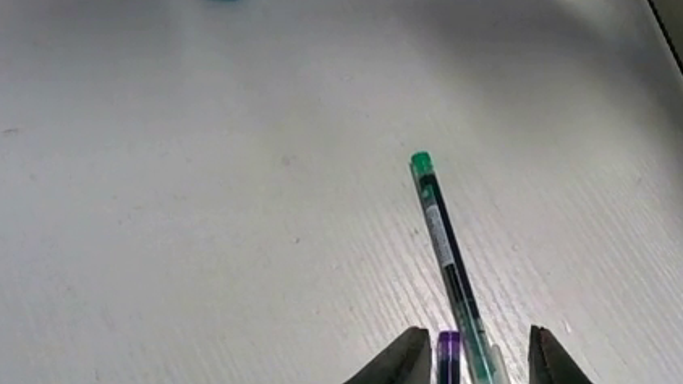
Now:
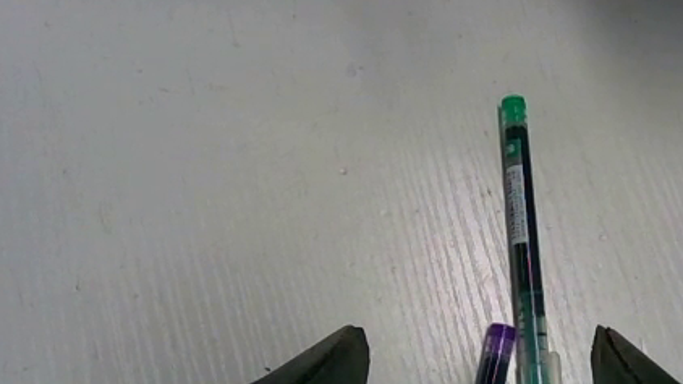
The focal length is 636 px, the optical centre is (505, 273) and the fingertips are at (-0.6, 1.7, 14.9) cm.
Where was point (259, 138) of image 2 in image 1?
[222, 229]
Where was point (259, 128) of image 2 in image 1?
[221, 222]
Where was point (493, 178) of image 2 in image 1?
[417, 220]
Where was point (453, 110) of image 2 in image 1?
[374, 174]
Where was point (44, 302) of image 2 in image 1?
out of view
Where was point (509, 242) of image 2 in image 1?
[439, 266]
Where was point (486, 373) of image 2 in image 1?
[443, 372]
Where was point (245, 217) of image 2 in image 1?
[223, 294]
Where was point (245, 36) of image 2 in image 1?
[194, 152]
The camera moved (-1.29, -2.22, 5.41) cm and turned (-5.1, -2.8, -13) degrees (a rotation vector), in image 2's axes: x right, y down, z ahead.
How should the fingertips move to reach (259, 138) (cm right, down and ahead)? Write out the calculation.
Match in image 1: (222, 229)
Lens distortion: small
Without the rotation = (222, 229) rotated by (5.1, 2.8, 13) degrees = (278, 114)
Parallax in y = 114 − 138 = -24 px
Pixels from centre = 114 − 273 = -159 px
Depth = (focal length × move down − pixels from centre × move ahead) ÷ parallax = (636 × (-2.22) − (-159) × 5.41) ÷ (-24) = (-1411.92 − (-860.19)) ÷ (-24) = -551.73 ÷ (-24) = 23.0 cm
Right of the camera = (x − centre x) × depth ÷ focal length = (259 − 505) × 23.0 ÷ 636 = -8.9 cm
Down from the camera = (y − centre y) × depth ÷ focal length = (138 − 273) × 23.0 ÷ 636 = -4.9 cm
From the fingertips = (right, down, depth) − fingertips = (-8.9, -4.9, 23.0) − (-0.6, 1.7, 14.9) = (-8.3, -6.6, 8.1) cm
Would closing now pinch that exact spot? no
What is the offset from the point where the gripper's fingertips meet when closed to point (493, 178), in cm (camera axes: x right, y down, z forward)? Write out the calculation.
Match in image 1: (417, 220)
Lens distortion: small
Without the rotation = (417, 220) rotated by (5.1, 2.8, 13) degrees = (468, 148)
Parallax in y = 148 − 178 = -30 px
Pixels from centre = 148 − 273 = -125 px
Depth = (focal length × move down − pixels from centre × move ahead) ÷ parallax = (636 × (-2.22) − (-125) × 5.41) ÷ (-30) = (-1411.92 − (-676.25)) ÷ (-30) = -735.67 ÷ (-30) = 24.5 cm
Right of the camera = (x − centre x) × depth ÷ focal length = (493 − 505) × 24.5 ÷ 636 = -0.5 cm
Down from the camera = (y − centre y) × depth ÷ focal length = (178 − 273) × 24.5 ÷ 636 = -3.7 cm
From the fingertips = (right, down, depth) − fingertips = (-0.5, -3.7, 24.5) − (-0.6, 1.7, 14.9) = (0.1, -5.4, 9.6) cm
Would closing now pinch that exact spot? no
